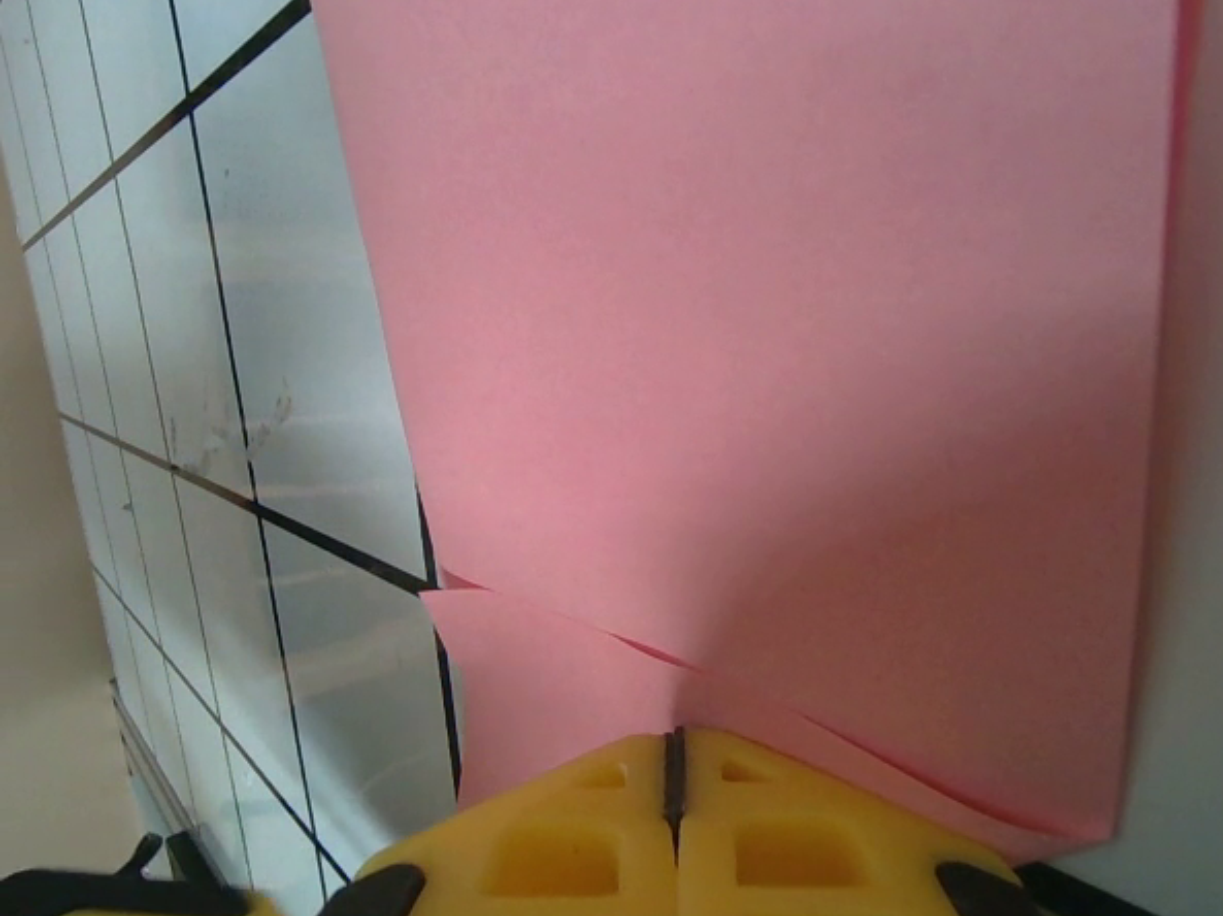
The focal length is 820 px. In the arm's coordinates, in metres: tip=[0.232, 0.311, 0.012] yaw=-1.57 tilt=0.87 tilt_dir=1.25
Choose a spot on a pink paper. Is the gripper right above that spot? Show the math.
Pink paper: at (768, 271)
Spot straight below the gripper: (696, 767)
Error right in the picture ~ 0.011 m
Error up in the picture ~ 0.055 m
Picture right, in the arm's axes = (cos(yaw), sin(yaw)) = (cos(-1.57), sin(-1.57)) = (0.001, -1.000)
Picture up, in the arm's axes = (-sin(yaw), cos(yaw)) = (1.000, 0.001)
Move = error right * picture right + error up * picture up = 0.011 * (0.001, -1.000) + 0.055 * (1.000, 0.001) = (0.055, -0.011) m
New position = tip + move = (0.232, 0.311) + (0.055, -0.011) = (0.287, 0.300) m
Length of the move = sqrt(0.055**2 + (-0.011)**2) = 0.056 m
Lined up (within 0.02 m)? 0.056 >= 0.02, so no
